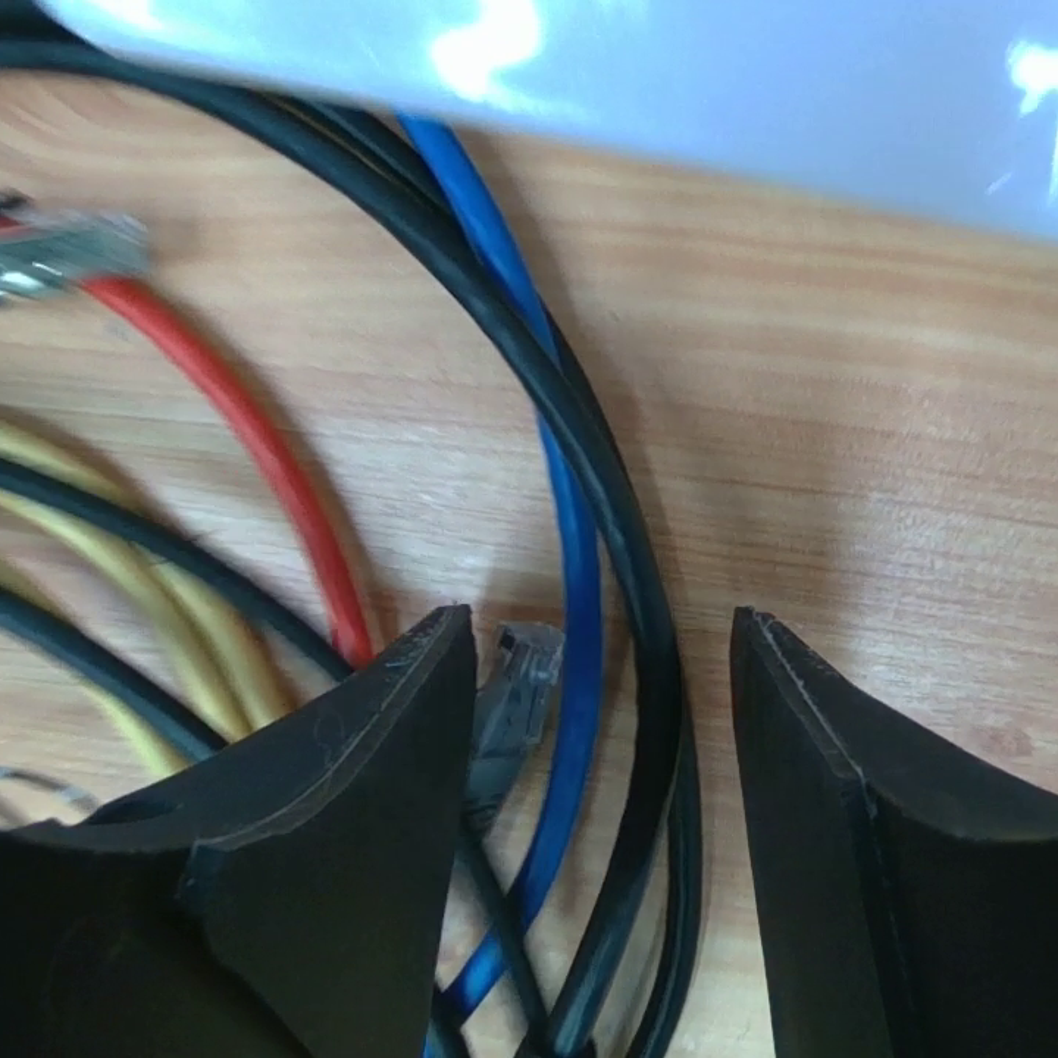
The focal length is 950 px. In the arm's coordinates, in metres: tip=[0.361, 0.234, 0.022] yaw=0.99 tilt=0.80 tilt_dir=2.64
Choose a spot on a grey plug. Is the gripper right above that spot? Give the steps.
Grey plug: at (513, 695)
Where the gripper would land: (600, 629)
Gap right in the picture ≈ -0.014 m
Gap up in the picture ≈ -0.011 m
Picture right, in the arm's axes = (cos(yaw), sin(yaw)) = (cos(0.99), sin(0.99)) = (0.549, 0.836)
Picture up, in the arm's axes = (-sin(yaw), cos(yaw)) = (-0.836, 0.549)
Move = gap right × picture right + gap up × picture up = -0.014 × (0.549, 0.836) + (-0.011) × (-0.836, 0.549) = (0.002, -0.018) m
Goal = tip + move = (0.361, 0.234) + (0.002, -0.018) = (0.363, 0.216) m
Distance to move = √(0.002² + (-0.018)²) = 0.018 m
Lined up (within 0.02 m)? 0.018 < 0.02, so yes
